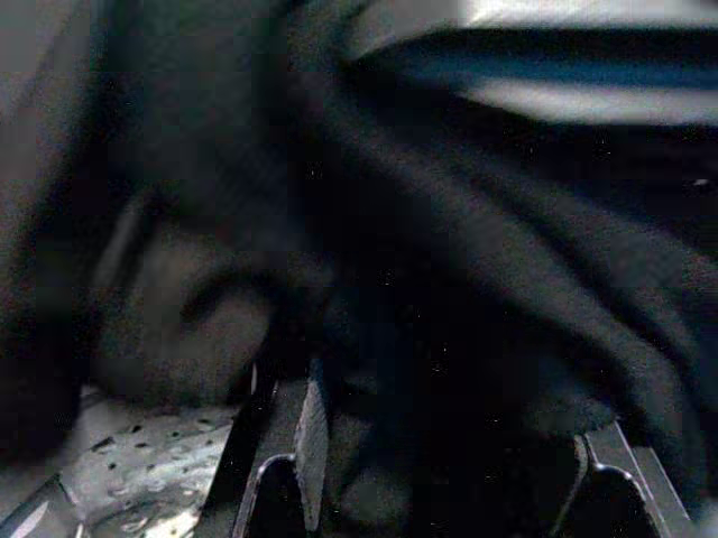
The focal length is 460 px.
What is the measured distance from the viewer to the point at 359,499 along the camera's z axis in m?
0.085

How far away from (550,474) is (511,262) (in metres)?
0.033

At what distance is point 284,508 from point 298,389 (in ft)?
0.054

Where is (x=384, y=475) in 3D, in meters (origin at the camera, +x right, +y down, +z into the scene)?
(0.004, 0.038, 0.085)

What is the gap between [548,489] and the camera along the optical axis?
0.066 m

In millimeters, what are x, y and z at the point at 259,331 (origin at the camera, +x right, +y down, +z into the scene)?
(-18, 11, 80)

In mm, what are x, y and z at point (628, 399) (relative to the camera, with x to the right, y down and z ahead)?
(42, 20, 72)

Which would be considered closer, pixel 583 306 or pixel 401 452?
pixel 583 306

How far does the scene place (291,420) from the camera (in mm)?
66

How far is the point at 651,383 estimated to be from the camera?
0.067 meters

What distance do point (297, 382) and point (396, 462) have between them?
2.8cm

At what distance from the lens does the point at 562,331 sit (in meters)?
0.058

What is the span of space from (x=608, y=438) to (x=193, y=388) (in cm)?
6.3

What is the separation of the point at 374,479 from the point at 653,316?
5.5 cm

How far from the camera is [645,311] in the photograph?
61mm

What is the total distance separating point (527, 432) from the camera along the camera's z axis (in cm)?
6.8

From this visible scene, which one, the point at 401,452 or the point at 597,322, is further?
the point at 401,452

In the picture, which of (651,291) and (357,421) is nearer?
(651,291)

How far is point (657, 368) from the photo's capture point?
0.064 m

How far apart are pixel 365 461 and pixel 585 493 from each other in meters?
0.038

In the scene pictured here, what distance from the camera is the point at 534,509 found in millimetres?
69
